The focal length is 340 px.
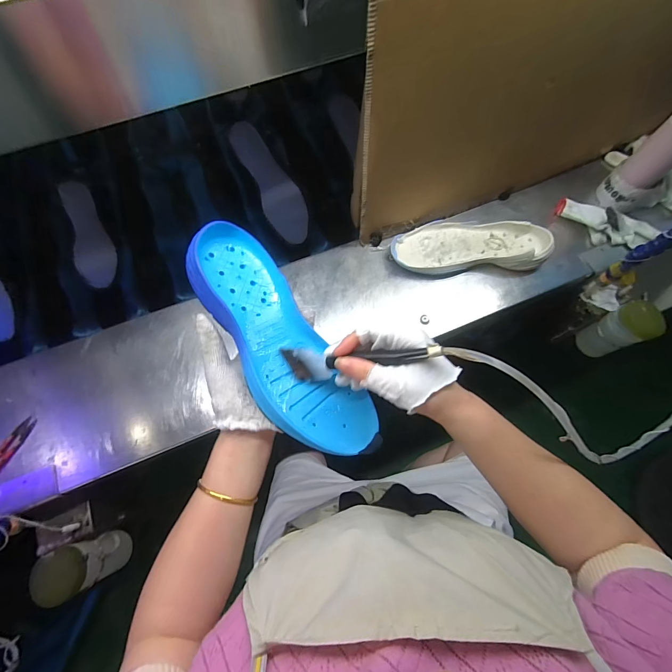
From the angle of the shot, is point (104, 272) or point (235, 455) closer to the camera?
point (235, 455)

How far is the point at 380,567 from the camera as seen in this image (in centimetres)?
23.9

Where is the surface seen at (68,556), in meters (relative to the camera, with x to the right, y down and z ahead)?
(-0.417, 0.344, 0.531)

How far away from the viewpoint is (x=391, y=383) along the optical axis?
295mm

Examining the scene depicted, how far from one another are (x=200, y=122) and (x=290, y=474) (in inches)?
33.26

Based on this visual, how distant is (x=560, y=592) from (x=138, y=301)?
74.2 cm

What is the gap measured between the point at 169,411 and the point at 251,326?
29.8cm

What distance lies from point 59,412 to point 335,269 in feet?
1.706

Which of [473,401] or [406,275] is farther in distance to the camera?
[406,275]

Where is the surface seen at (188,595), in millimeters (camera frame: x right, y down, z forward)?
(-131, 231, 303)

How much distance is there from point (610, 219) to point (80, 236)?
101.9 cm

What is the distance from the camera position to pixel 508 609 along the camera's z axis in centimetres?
21.0

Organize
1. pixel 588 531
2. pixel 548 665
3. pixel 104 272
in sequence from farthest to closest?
pixel 104 272, pixel 588 531, pixel 548 665

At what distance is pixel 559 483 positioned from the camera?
0.972 ft

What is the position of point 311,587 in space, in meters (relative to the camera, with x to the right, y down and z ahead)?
(-0.017, 0.177, 0.239)

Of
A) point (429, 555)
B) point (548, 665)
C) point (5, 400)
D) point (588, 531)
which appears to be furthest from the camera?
point (5, 400)

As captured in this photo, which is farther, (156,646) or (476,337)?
(476,337)

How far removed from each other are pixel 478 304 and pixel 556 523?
0.383 meters

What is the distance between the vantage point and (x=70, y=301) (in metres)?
0.675

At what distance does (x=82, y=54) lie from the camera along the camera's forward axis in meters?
0.583

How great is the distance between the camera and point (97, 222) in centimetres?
67.9

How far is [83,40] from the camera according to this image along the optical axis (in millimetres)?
572

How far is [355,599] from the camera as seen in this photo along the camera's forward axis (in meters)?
0.224
